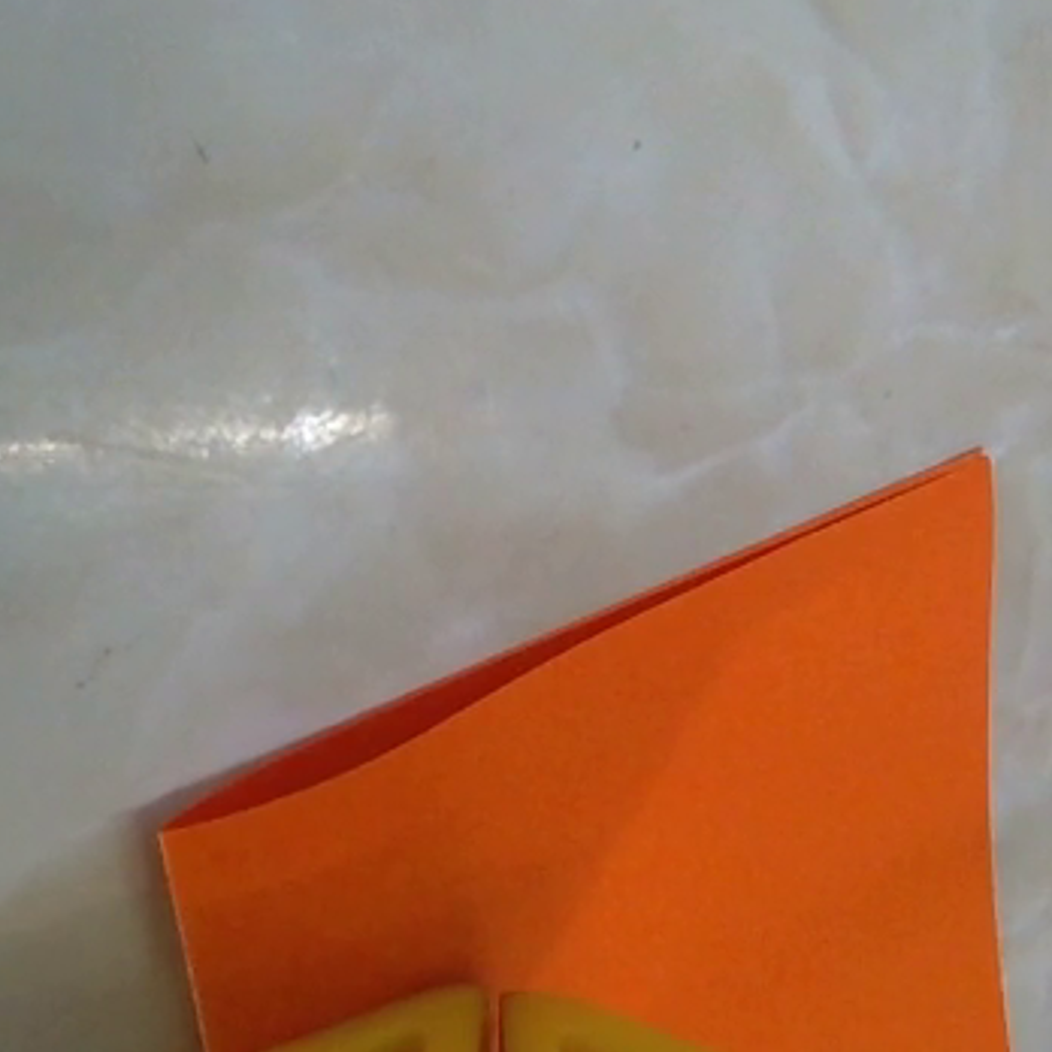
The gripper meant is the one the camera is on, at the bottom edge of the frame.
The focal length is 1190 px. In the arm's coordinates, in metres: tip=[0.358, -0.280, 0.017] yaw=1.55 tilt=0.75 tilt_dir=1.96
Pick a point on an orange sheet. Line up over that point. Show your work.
Orange sheet: at (699, 814)
Going straight down, the gripper lands at: (476, 1039)
Gap right in the image ≈ 0.025 m
Gap up in the image ≈ 0.015 m
Image right, in the arm's axes = (cos(yaw), sin(yaw)) = (cos(1.55), sin(1.55)) = (0.021, 1.000)
Image up, in the arm's axes = (-sin(yaw), cos(yaw)) = (-1.000, 0.021)
Move = gap right * image right + gap up * image up = 0.025 * (0.021, 1.000) + 0.015 * (-1.000, 0.021) = (-0.014, 0.025) m
New position = tip + move = (0.358, -0.280) + (-0.014, 0.025) = (0.344, -0.255) m
Length of the move = sqrt((-0.014)^2 + 0.025^2) = 0.029 m
Lined up already (within 0.02 m)? 0.029 >= 0.02, so no
